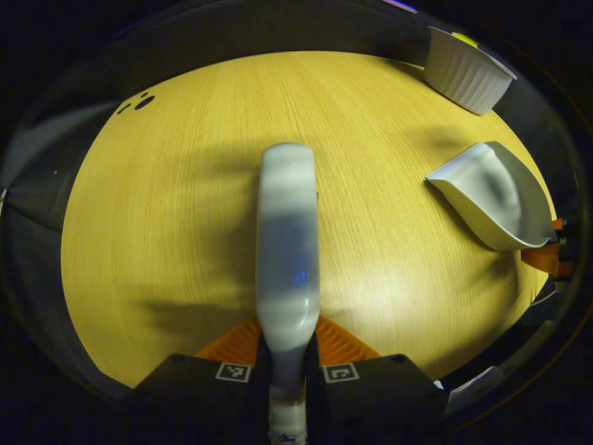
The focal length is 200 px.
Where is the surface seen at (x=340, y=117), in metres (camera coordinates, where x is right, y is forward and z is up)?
(0.057, 0.210, 0.148)

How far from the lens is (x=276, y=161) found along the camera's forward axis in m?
0.120

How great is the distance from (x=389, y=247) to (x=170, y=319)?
22.2 cm

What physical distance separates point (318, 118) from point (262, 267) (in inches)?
8.07

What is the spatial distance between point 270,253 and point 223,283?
0.261 feet

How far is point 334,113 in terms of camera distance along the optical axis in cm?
21.2

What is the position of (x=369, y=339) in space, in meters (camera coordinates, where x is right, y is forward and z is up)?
(0.069, 0.143, -0.120)

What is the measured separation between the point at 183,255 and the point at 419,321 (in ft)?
0.796

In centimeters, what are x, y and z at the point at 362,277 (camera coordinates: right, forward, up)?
(5.8, 15.9, -5.3)

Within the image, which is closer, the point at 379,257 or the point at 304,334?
the point at 304,334

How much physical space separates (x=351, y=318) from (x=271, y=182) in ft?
0.463

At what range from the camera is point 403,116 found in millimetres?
220

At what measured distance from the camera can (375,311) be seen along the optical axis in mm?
151

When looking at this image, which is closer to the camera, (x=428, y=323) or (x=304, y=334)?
(x=304, y=334)

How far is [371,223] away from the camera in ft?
0.568

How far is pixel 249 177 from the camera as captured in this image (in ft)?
0.595

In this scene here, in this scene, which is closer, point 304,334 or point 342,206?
point 304,334

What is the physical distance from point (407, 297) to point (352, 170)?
151 millimetres

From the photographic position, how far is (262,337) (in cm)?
9.2

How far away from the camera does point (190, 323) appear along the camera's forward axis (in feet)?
0.461

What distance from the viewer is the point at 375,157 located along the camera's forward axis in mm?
194
